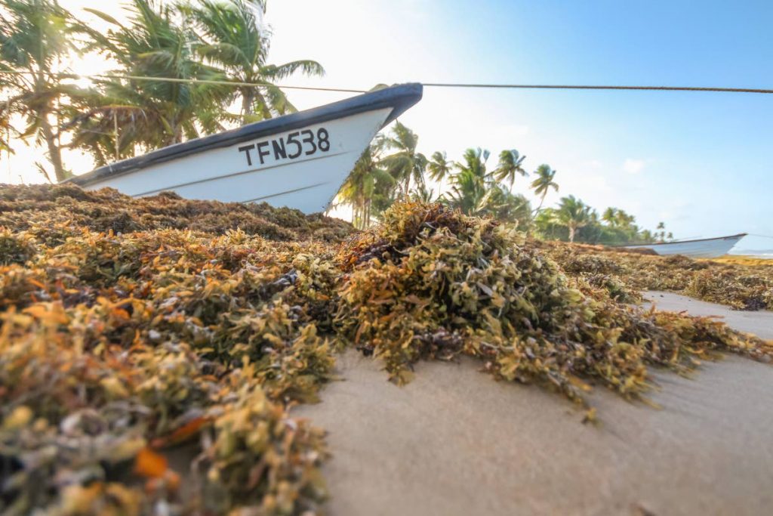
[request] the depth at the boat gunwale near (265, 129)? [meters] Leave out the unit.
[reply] 4.98
